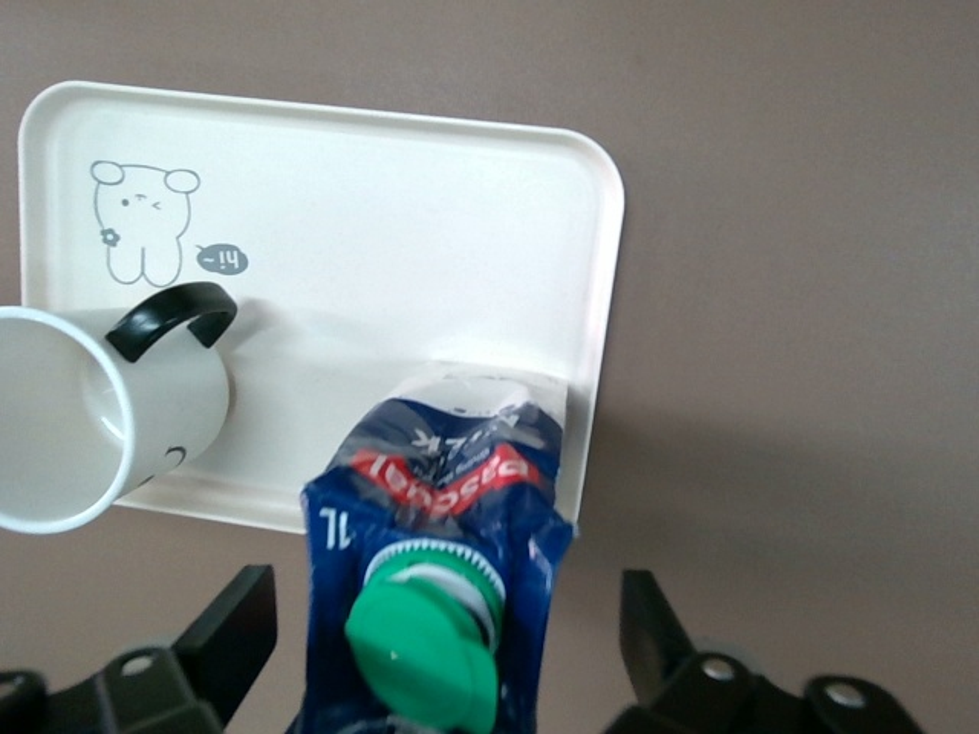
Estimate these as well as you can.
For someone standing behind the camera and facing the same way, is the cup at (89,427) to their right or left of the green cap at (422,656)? left
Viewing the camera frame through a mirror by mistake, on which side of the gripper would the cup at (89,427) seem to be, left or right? right
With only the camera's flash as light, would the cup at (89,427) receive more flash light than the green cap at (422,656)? no
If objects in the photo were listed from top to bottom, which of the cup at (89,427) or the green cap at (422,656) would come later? the green cap
